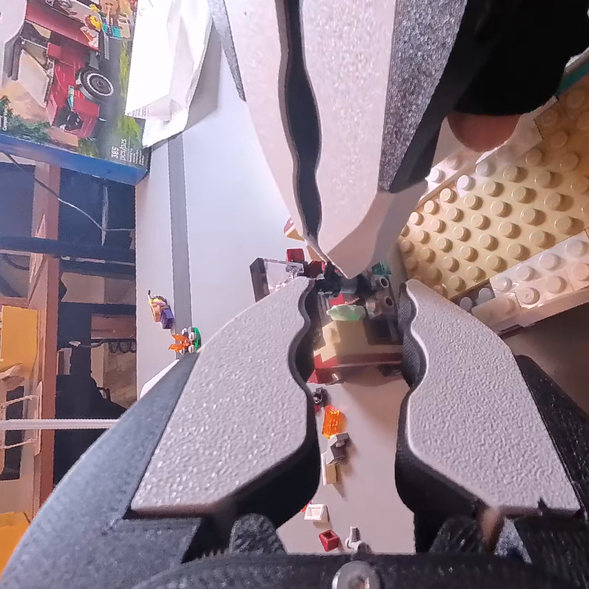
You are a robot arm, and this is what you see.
[request] Does the gap between the lens and the surface at <384, 357> exceed 12 inches? True or false?
[reply] false
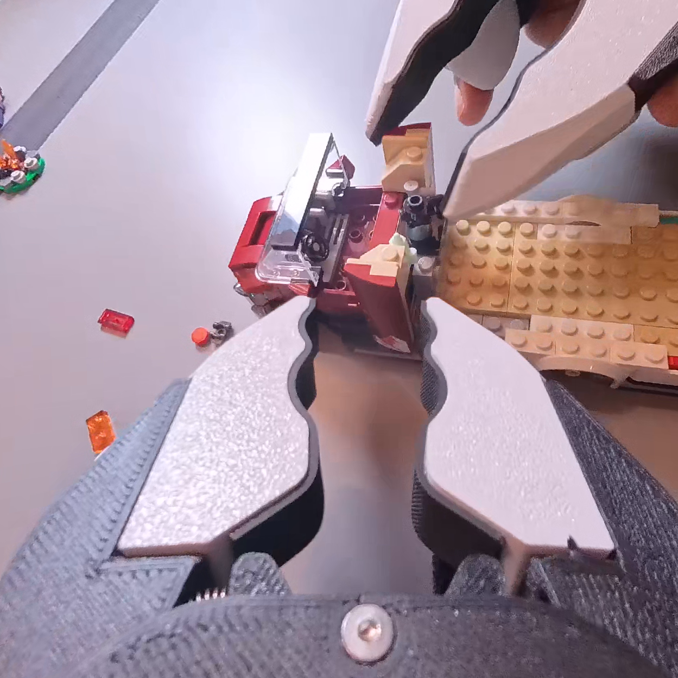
[request] Does the gap between the lens and the surface at <331, 251> exceed 3 inches? True or false?
[reply] true
